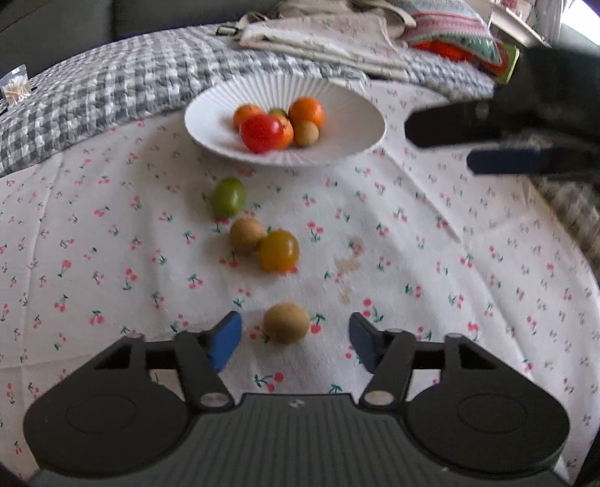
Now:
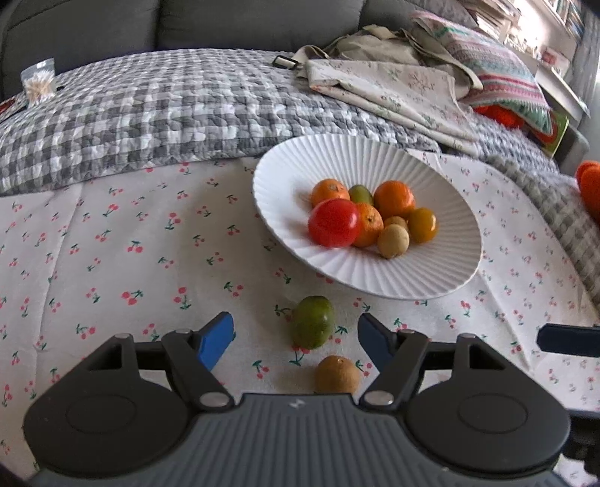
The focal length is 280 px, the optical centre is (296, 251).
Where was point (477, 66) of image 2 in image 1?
[411, 6]
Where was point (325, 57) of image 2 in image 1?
[264, 20]
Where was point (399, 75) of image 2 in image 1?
[331, 24]
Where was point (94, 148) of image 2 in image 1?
[69, 122]
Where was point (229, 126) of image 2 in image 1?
[173, 85]
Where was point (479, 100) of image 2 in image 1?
[415, 36]
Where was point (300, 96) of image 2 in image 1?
[232, 53]
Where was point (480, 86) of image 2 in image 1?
[412, 23]
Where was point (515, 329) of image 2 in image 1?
[441, 209]
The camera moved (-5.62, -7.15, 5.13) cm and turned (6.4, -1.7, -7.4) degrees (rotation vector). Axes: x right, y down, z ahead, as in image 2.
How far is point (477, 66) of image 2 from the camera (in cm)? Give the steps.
Match in image 1: (411, 6)
Lens distortion: too large to triangulate
Depth ≈ 42.7 cm
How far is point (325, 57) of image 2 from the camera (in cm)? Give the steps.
Match in image 1: (264, 20)
Lens distortion: too large to triangulate
Depth ≈ 51.8 cm
